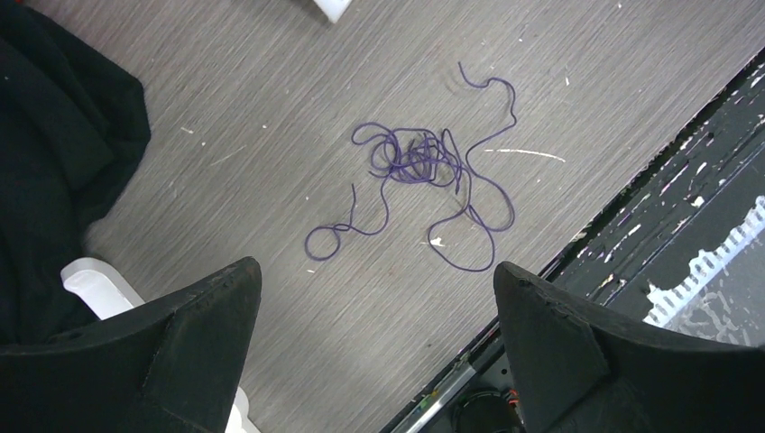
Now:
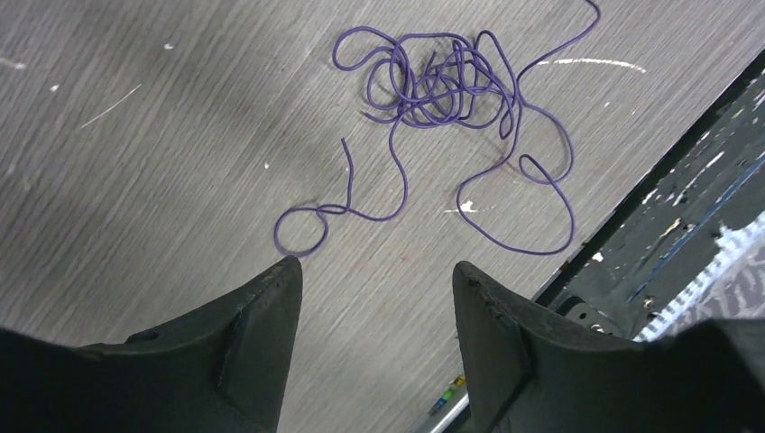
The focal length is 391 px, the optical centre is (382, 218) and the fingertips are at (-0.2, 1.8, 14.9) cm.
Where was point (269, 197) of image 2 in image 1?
[306, 218]
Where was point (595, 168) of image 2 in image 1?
[534, 225]
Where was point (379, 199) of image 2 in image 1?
[376, 228]
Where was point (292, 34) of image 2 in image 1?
[331, 124]
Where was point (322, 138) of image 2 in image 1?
[343, 184]
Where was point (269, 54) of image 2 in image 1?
[317, 134]
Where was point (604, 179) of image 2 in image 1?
[543, 234]
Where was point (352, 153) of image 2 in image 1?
[360, 196]
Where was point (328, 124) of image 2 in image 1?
[347, 176]
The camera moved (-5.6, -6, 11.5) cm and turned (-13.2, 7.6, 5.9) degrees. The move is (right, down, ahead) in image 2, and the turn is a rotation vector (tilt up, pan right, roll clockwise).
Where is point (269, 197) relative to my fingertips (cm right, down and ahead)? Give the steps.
In image 1: (306, 218)
Lens distortion: small
With the camera's turn undone = (306, 218) rotated by (13.2, -7.6, -5.9) degrees = (243, 136)
Parallax in y = 136 - 197 = -61 px
Pixels from centre = 136 - 218 = -82 px
Depth = (focal length * move down - pixels from centre * move ahead) / parallax = (391 * (-6) - (-82) * 11.5) / (-61) = (-2346 - (-943)) / (-61) = -1403 / (-61) = 23.0 cm
Right of the camera = (x - centre x) * depth / focal length = (269 - 382) * 23.0 / 391 = -6.6 cm
Down from the camera = (y - centre y) * depth / focal length = (197 - 218) * 23.0 / 391 = -1.2 cm
From the fingertips = (right, down, depth) - fingertips = (-6.6, -1.2, 23.0) - (-0.2, 1.8, 14.9) = (-6.4, -3.0, 8.1) cm
Would the fingertips close on that exact spot? no
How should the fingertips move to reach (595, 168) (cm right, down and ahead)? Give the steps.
In image 1: (534, 225)
Lens distortion: small
With the camera's turn undone = (534, 225) rotated by (13.2, -7.6, -5.9) degrees = (475, 122)
Parallax in x = 475 - 595 = -120 px
Pixels from centre = 475 - 382 = 93 px
Depth = (focal length * move right - pixels from centre * move ahead) / parallax = (391 * (-5.6) - 93 * 11.5) / (-120) = (-2189.6 - 1069.5) / (-120) = -3259.1 / (-120) = 27.2 cm
Right of the camera ~ 15.0 cm
Down from the camera ~ -3.6 cm
From the fingertips = (right, down, depth) - fingertips = (15.0, -3.6, 27.2) - (-0.2, 1.8, 14.9) = (15.2, -5.4, 12.3) cm
Would the fingertips close on that exact spot? no
